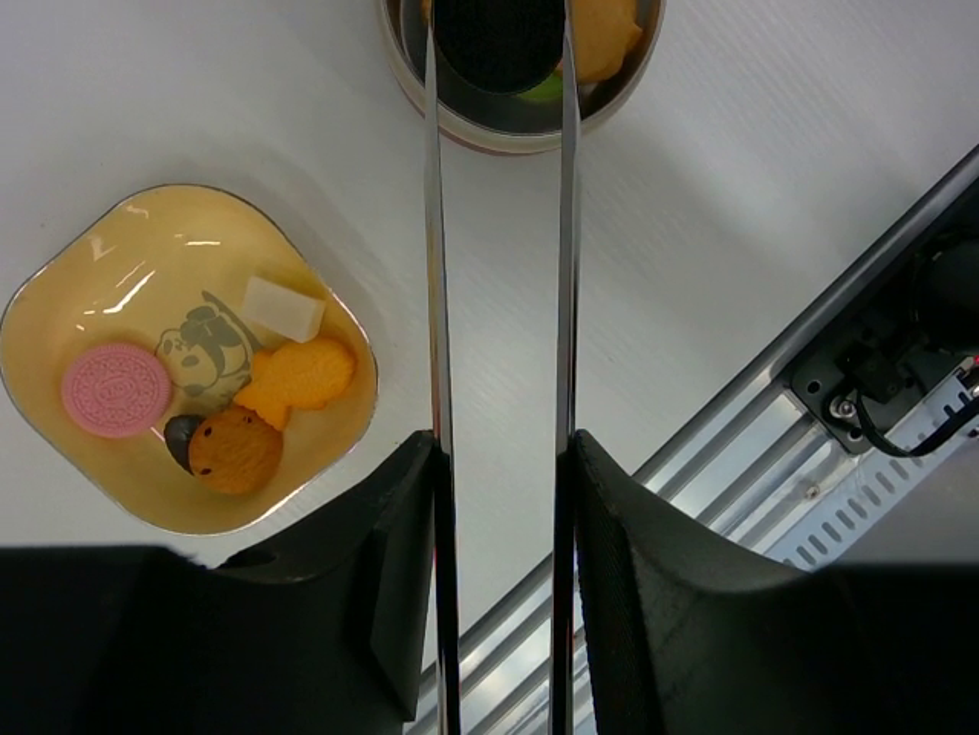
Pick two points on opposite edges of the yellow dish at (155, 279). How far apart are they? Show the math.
True size ≈ 14.6 cm
Opposite edges: (78, 237), (296, 492)
Size in pixels = √((296 - 78)² + (492 - 237)²) = 335 px
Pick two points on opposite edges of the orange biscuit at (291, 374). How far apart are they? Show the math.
True size ≈ 3.3 cm
Opposite edges: (278, 349), (310, 409)
Size in pixels = √((310 - 278)² + (409 - 349)²) = 68 px
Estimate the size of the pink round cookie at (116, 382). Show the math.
True size ≈ 4.4 cm
Opposite edges: (116, 343), (116, 437)
Size in pixels = 437 - 343 = 94 px
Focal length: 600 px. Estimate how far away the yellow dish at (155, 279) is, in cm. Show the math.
Depth = focal length · true size / size in pixels = 600 · 14.6 / 335 = 26.1 cm
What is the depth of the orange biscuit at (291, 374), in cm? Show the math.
Depth = focal length · true size / size in pixels = 600 · 3.3 / 68 = 29.1 cm
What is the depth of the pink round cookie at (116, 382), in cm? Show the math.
Depth = focal length · true size / size in pixels = 600 · 4.4 / 94 = 28.1 cm
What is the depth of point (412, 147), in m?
0.283
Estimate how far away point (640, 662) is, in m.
0.069
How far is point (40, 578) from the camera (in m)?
0.034
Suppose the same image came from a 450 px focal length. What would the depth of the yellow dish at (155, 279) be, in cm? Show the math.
Depth = focal length · true size / size in pixels = 450 · 14.6 / 335 = 19.6 cm
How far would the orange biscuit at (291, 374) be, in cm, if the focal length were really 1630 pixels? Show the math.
Depth = focal length · true size / size in pixels = 1630 · 3.3 / 68 = 79.1 cm
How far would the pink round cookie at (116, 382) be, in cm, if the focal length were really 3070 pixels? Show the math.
Depth = focal length · true size / size in pixels = 3070 · 4.4 / 94 = 143.7 cm
